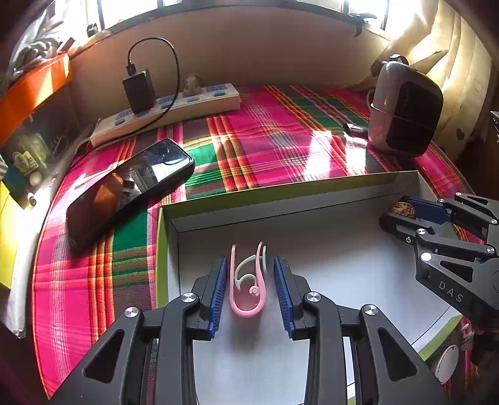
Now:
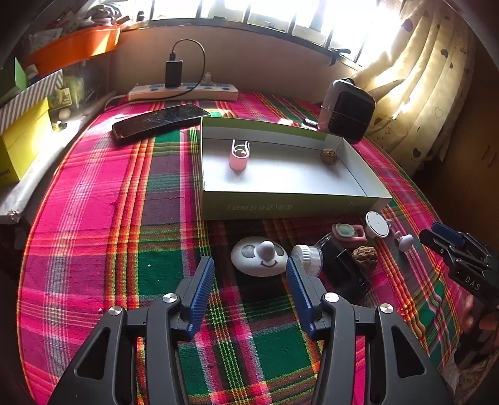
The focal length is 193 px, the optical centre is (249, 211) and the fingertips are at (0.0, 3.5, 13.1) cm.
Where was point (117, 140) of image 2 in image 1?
[70, 248]
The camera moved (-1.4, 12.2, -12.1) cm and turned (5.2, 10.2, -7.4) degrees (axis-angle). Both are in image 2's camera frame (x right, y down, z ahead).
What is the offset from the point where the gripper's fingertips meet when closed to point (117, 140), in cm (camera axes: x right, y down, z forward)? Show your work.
In image 1: (70, 248)
Lens distortion: too large to triangulate
Depth ~ 20.8 cm
Right of the camera ~ -18.3 cm
Down from the camera ~ -10.0 cm
Offset = (right, down, depth) - fingertips = (-18.3, -10.0, 20.8) - (0.0, 3.5, 13.1) = (-18.3, -13.5, 7.7) cm
Between the fingers? no
